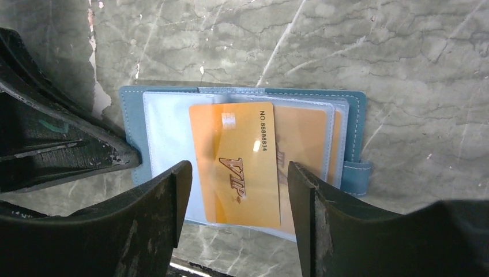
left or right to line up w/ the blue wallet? right
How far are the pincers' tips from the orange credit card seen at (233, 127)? around 2.5 centimeters
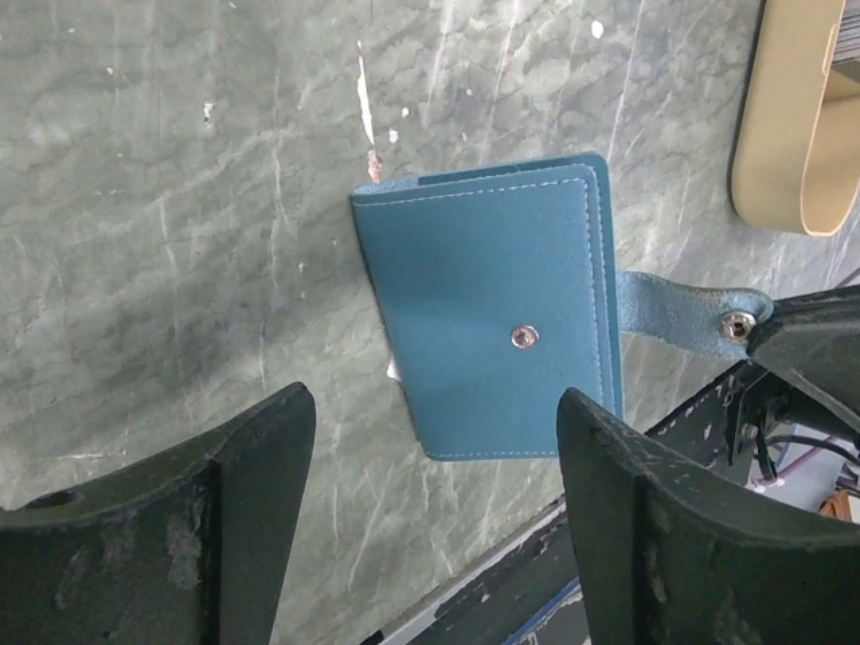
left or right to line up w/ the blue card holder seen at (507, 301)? right
